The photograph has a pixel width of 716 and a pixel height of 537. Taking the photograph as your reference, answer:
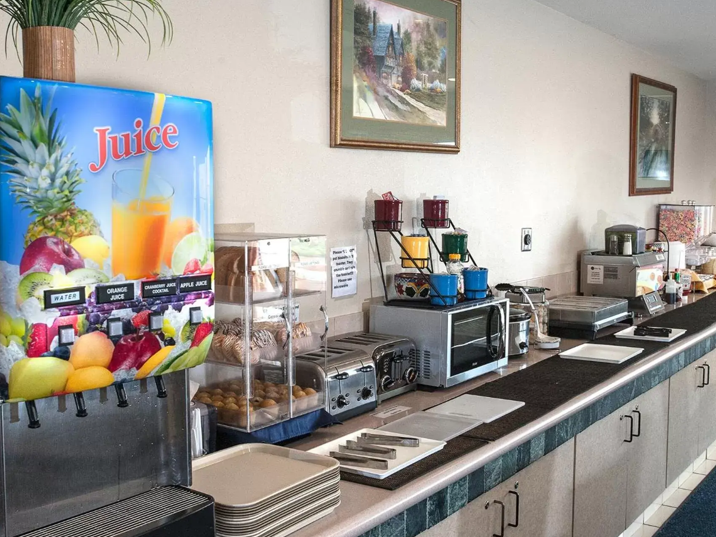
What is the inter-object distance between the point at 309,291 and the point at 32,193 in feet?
3.26

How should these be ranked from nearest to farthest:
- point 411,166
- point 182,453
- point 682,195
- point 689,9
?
point 182,453 < point 411,166 < point 689,9 < point 682,195

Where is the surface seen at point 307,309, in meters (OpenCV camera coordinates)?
(-0.13, 0.10, 2.00)

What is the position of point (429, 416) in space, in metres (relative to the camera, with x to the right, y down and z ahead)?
(0.20, 0.41, 2.23)

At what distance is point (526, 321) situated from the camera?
308cm

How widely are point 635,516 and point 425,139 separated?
63.3 inches

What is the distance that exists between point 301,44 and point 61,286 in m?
1.57

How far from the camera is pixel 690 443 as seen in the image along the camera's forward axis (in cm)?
362

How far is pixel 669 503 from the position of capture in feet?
12.2

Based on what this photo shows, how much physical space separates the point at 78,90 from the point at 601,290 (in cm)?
355

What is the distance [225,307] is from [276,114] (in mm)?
786

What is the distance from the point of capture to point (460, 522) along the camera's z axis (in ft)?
6.12

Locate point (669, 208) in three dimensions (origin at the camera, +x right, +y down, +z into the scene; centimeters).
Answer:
(209, -40, 536)

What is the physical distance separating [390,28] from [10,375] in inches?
81.3

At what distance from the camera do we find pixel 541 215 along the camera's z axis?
13.0 ft

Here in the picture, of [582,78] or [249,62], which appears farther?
[582,78]

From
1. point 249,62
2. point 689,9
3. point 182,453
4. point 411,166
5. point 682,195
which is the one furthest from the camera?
point 682,195

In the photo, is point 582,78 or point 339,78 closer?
point 339,78

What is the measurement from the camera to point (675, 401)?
3361mm

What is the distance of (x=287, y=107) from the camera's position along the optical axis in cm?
244

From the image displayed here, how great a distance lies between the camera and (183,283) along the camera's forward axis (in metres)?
1.28

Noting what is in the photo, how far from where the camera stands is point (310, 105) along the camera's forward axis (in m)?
2.53
